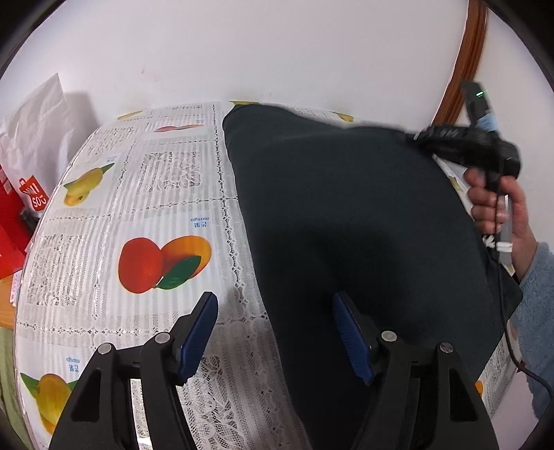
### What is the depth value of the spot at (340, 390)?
about 9.0 centimeters

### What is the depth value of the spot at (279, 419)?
about 9.8 centimeters

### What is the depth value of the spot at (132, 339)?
about 11.1 centimeters

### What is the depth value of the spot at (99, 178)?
about 19.0 centimeters

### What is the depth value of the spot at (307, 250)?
about 13.1 centimeters

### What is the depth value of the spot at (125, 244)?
about 15.2 centimeters

